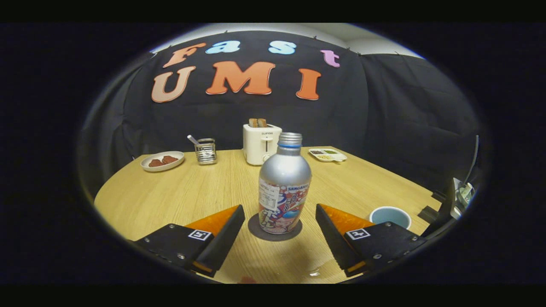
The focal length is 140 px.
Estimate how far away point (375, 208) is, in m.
0.250
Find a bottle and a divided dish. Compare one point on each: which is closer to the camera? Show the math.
Bottle: pixel (284, 187), depth ~ 15.0 cm
Divided dish: pixel (327, 154), depth ~ 59.9 cm
Depths: 15.0 < 59.9
Answer: bottle
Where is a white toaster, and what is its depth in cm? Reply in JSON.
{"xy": [261, 143], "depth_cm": 46.0}
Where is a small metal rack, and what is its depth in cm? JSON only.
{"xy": [206, 151], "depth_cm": 45.3}
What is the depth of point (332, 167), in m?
0.490
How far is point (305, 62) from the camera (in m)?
0.603
